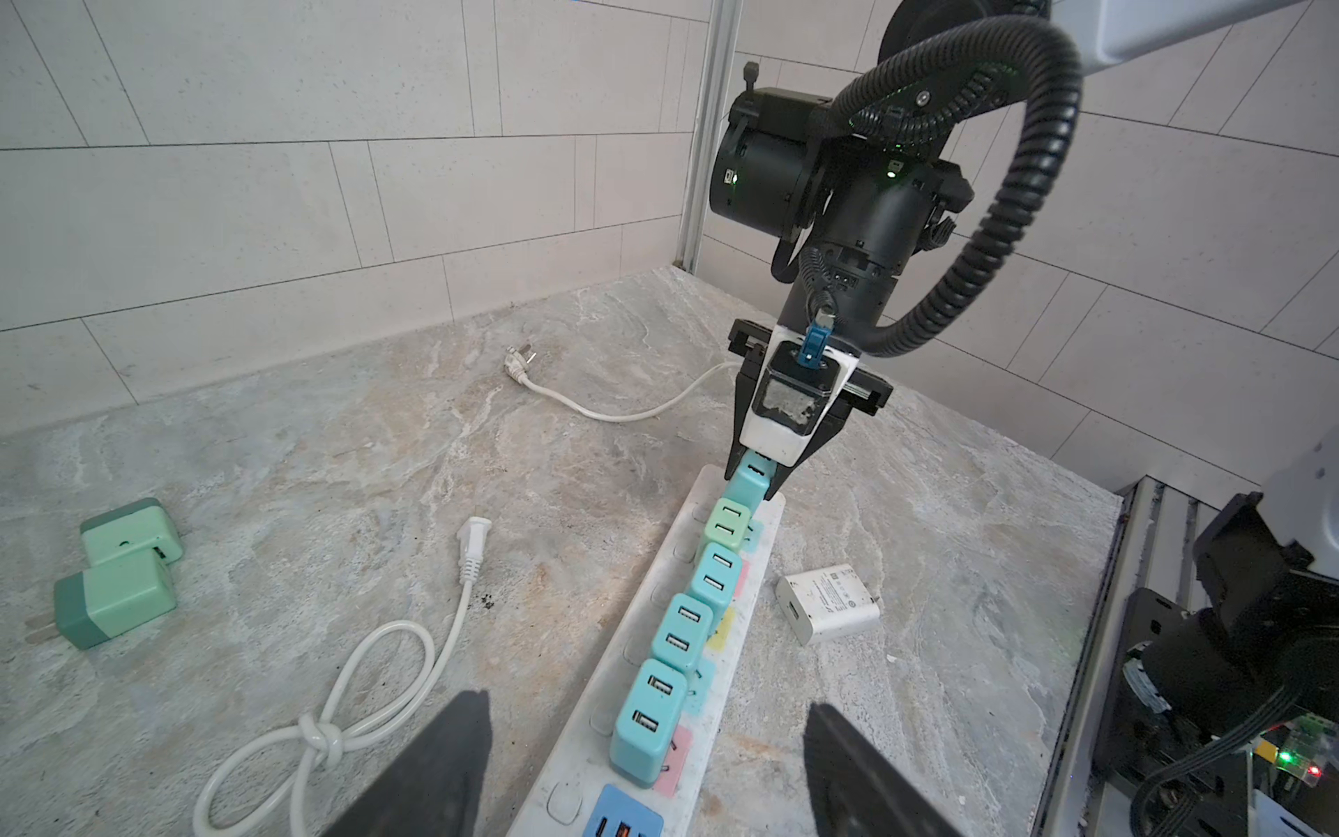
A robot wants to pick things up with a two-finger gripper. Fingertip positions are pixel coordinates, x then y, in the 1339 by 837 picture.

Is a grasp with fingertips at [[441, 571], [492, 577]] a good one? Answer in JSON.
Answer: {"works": true}

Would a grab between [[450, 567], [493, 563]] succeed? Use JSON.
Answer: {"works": true}

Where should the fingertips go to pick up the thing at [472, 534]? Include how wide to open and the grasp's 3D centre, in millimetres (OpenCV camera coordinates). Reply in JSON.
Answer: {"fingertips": [[424, 571], [514, 566]], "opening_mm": 61, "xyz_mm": [-131, 89, 341]}

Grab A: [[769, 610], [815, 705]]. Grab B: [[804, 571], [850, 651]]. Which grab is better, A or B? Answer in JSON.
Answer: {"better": "B", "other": "misses"}

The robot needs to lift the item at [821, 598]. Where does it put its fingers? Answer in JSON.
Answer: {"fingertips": [[792, 641], [883, 621]]}

